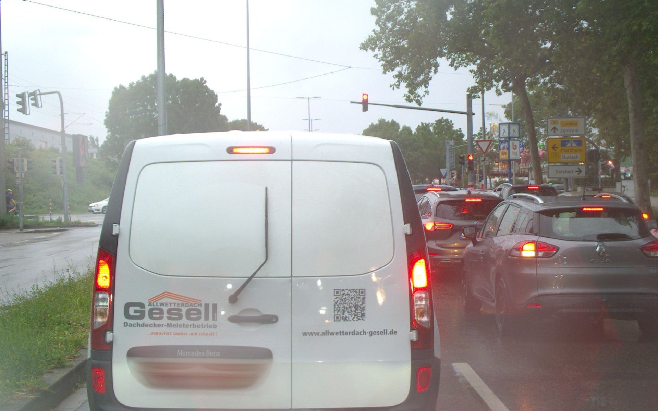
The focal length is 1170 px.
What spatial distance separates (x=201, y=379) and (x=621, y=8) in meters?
26.2

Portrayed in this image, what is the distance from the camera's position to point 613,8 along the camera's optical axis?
2992 cm

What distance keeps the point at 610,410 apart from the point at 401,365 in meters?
6.41

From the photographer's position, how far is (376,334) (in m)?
5.51

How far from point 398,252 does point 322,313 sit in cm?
46

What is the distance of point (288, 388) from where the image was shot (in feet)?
17.9

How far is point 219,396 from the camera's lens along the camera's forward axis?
5.43 m

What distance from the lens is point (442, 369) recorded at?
219 inches

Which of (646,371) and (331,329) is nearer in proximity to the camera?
(331,329)

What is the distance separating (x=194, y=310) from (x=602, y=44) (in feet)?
96.1

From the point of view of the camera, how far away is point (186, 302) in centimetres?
549

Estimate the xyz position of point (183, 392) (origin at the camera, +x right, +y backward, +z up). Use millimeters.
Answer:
(-664, -5448, -882)

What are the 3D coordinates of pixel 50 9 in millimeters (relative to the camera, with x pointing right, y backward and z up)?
(-1293, -5502, 896)

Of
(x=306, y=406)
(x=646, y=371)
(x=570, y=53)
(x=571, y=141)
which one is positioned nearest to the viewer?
(x=306, y=406)

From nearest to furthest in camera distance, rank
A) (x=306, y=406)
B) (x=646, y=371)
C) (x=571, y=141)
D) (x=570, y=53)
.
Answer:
(x=306, y=406), (x=646, y=371), (x=570, y=53), (x=571, y=141)

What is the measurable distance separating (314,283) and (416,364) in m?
0.61

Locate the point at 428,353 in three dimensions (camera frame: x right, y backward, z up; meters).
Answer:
(0.47, -5.49, -0.71)

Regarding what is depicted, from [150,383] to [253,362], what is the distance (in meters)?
0.49

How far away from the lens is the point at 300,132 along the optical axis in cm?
549

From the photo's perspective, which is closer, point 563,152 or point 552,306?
point 552,306

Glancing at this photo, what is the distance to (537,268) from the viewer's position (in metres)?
11.5

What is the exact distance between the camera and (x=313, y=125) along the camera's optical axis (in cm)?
556
